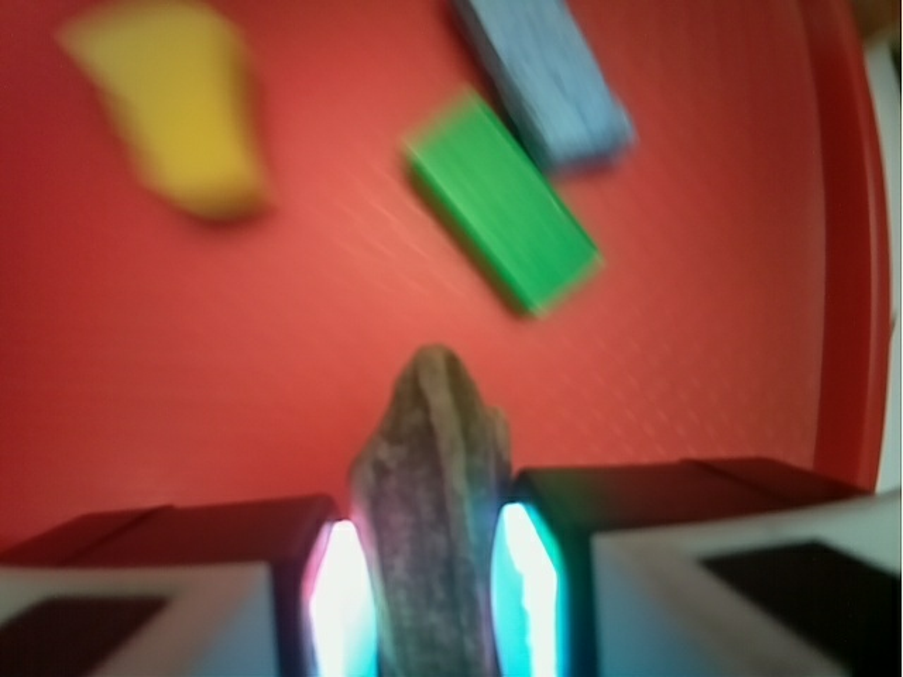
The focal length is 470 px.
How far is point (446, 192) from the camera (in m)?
0.13
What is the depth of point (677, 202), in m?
0.15
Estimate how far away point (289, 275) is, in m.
0.15
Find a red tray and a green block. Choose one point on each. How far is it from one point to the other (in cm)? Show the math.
Red tray: pixel (189, 360), depth ~ 14.7 cm
Green block: pixel (474, 175), depth ~ 13.3 cm
Difference across the image ~ 10.5 cm
Depth difference = 14.7 - 13.3 = 1.4 cm
Straight-line distance = sqrt(difference across the image**2 + depth difference**2) = sqrt(10.5**2 + 1.4**2) = 10.6 cm
